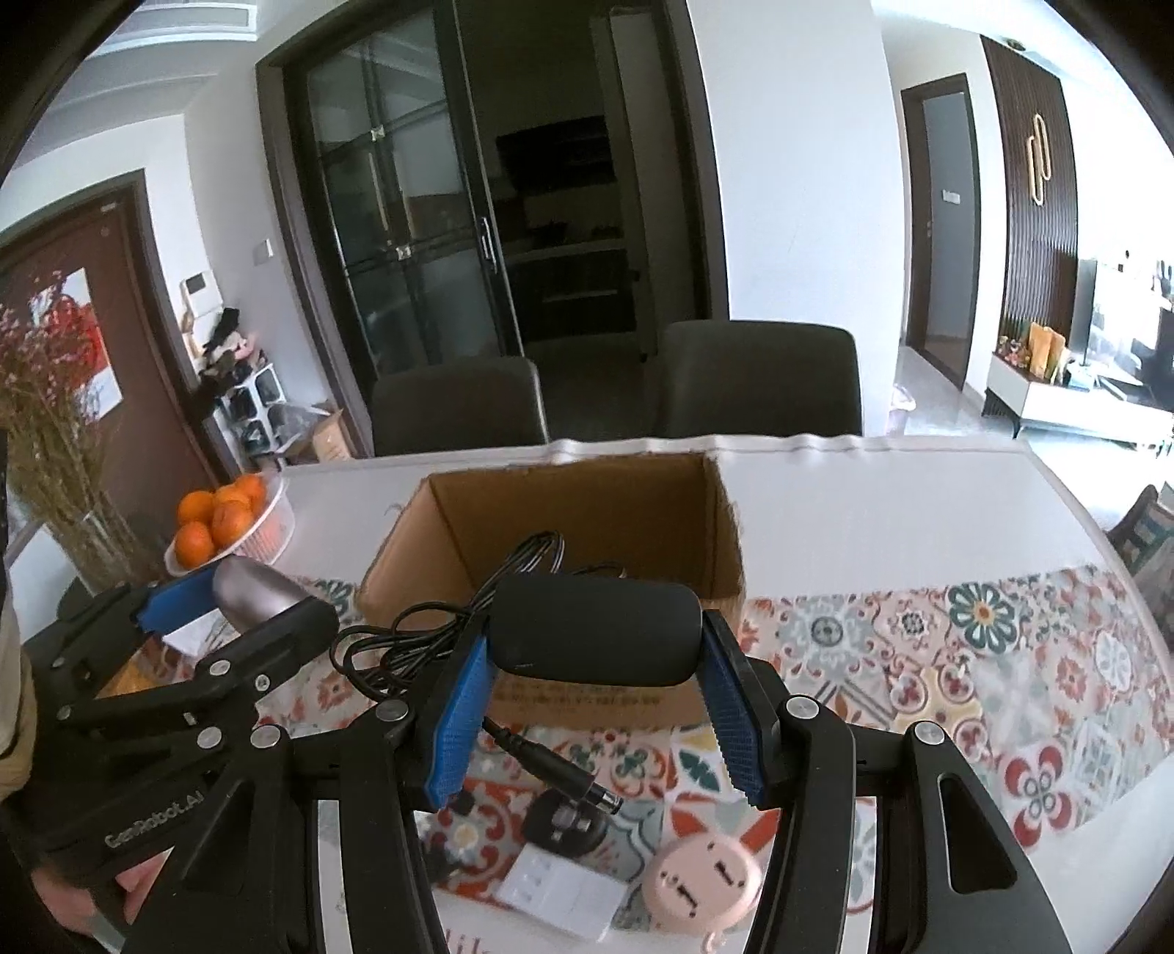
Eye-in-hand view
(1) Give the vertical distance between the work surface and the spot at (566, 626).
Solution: Its height is 25.2cm.
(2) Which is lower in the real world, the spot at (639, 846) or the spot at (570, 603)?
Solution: The spot at (639, 846) is lower.
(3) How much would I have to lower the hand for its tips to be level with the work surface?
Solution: The drop is 22.6cm.
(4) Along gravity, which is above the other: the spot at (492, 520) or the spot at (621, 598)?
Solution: The spot at (621, 598) is higher.
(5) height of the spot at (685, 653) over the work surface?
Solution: Its height is 24.2cm.
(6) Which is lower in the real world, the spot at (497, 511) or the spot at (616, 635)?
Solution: The spot at (497, 511) is lower.
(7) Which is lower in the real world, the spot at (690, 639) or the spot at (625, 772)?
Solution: It's the spot at (625, 772).
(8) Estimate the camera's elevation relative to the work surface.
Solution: It's 33.2cm up.
